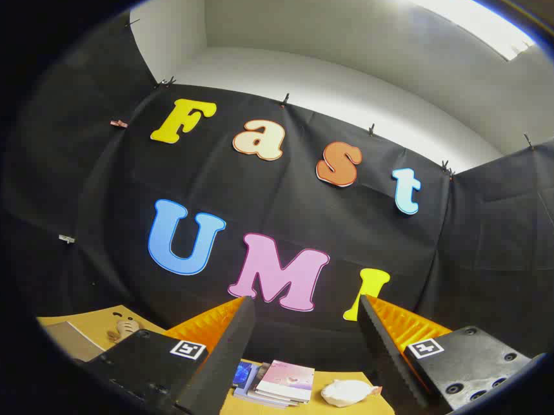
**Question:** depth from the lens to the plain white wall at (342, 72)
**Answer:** 5.0 ft

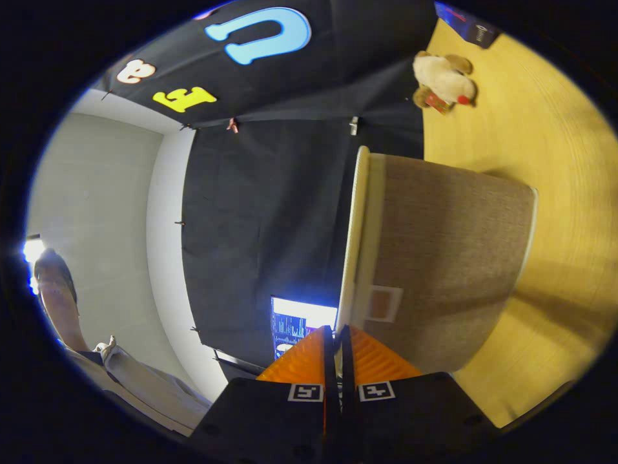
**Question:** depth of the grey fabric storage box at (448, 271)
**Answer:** 0.4 ft

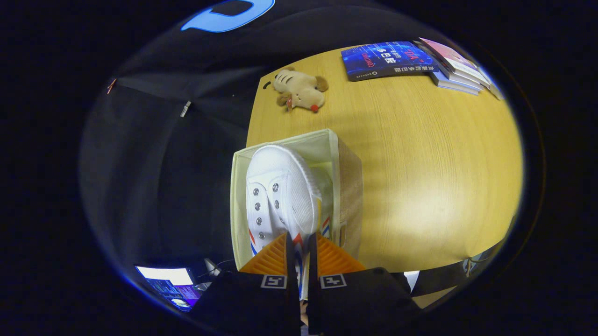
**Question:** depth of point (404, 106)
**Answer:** 0.9 ft

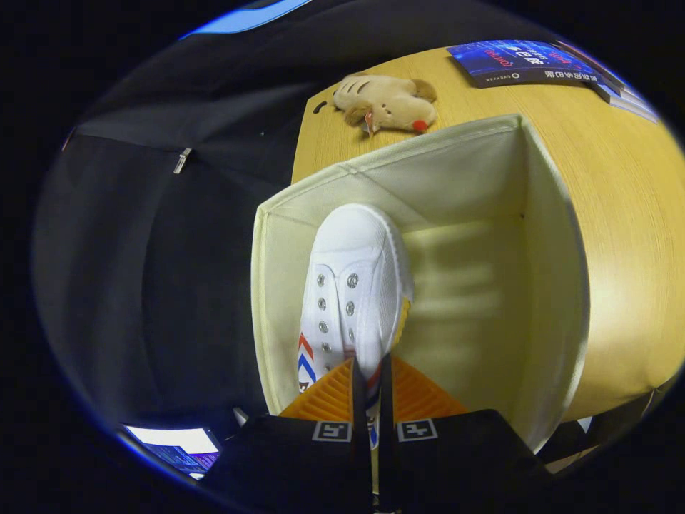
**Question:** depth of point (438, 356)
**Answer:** 0.7 ft

